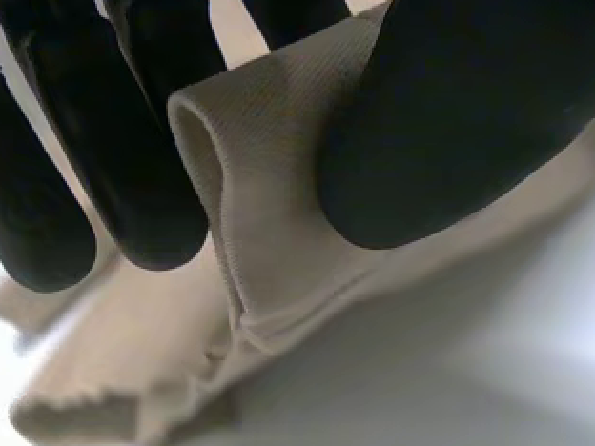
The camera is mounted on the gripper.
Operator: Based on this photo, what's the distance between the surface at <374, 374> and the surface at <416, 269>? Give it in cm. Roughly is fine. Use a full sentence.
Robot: The estimated distance from the surface at <416, 269> to the surface at <374, 374> is 6 cm.
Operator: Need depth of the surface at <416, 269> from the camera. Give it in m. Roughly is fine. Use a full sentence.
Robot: Seen from the camera, the surface at <416, 269> lies at a depth of 0.35 m.
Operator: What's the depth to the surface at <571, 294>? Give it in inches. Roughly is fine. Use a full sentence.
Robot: From the lens, the surface at <571, 294> is about 12 in away.
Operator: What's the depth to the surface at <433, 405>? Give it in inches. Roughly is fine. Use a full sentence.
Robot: Looking through the camera, the surface at <433, 405> is about 12 in away.
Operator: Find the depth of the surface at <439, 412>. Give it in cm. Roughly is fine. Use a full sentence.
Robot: The z-distance from the camera to the surface at <439, 412> is 29 cm.
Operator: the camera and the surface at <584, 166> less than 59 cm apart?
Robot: Yes.
